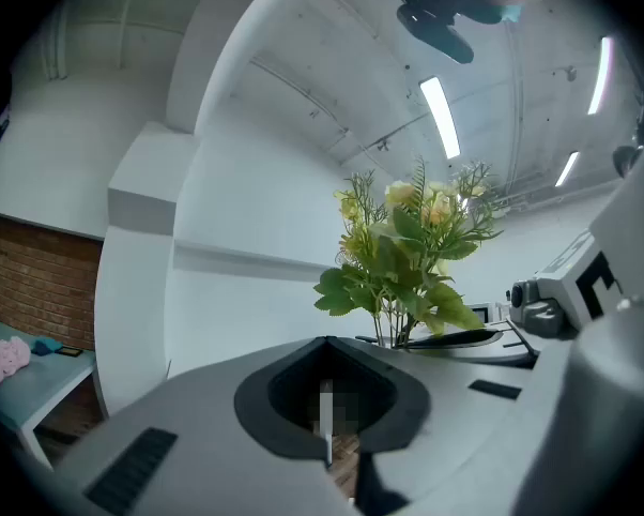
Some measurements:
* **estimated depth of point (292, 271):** 0.905 metres.
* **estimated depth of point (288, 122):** 0.949 metres.
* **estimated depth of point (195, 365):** 0.587 metres.
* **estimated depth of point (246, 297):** 0.780 metres.
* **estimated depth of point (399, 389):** 0.051 metres.
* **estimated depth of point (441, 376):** 0.052 metres.
